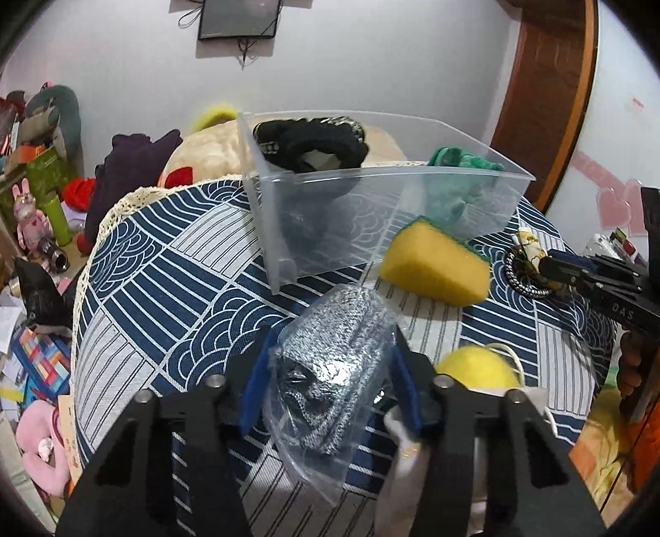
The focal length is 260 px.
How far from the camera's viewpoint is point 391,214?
0.492 feet

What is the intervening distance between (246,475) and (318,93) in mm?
1595

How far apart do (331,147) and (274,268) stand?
7.3 cm

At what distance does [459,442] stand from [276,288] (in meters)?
0.13

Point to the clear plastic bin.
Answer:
[373, 179]

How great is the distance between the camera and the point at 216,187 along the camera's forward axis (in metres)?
0.24

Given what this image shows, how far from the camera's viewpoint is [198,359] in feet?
0.40

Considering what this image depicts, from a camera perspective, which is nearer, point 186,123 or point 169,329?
point 169,329

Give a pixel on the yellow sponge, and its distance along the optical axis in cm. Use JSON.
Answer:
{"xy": [435, 267], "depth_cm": 13.1}

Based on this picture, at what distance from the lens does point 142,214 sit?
193 mm

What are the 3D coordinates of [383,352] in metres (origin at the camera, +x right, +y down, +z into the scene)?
(0.022, 0.035, 0.101)

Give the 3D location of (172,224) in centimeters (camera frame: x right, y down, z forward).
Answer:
(-13.9, -3.9, 19.5)

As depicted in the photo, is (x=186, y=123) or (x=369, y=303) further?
(x=186, y=123)

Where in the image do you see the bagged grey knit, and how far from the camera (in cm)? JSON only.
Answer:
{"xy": [330, 365], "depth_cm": 9.4}

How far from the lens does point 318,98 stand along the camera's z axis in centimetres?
126.6

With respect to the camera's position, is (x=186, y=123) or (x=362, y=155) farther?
(x=186, y=123)

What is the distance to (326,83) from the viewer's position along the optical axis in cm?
120.6

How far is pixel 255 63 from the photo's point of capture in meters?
1.00

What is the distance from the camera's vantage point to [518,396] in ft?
0.20

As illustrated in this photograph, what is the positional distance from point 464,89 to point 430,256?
6.993 feet
